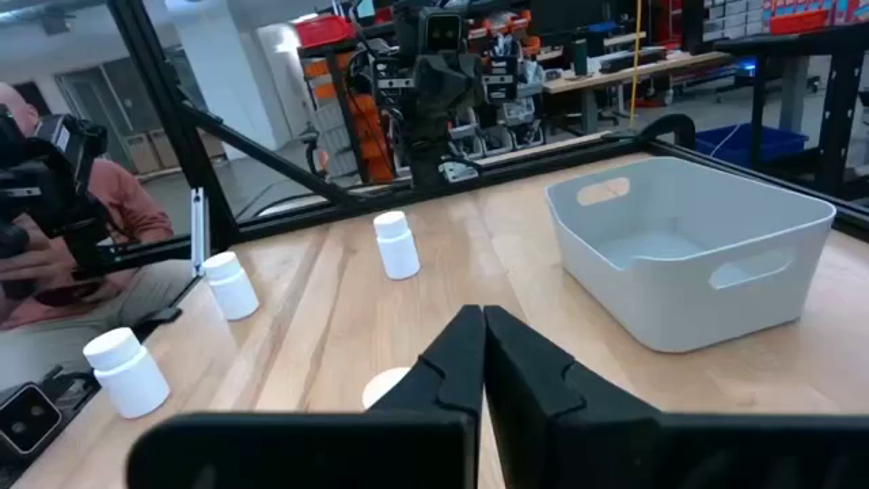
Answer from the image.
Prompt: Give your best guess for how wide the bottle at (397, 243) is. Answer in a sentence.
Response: It measures about 0.040 meters.

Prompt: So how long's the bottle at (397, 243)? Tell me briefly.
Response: About 0.077 meters.

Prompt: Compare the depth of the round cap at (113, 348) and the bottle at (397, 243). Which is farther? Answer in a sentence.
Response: The bottle is the more distant one.

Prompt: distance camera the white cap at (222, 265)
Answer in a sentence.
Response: I'd say 0.477 meters.

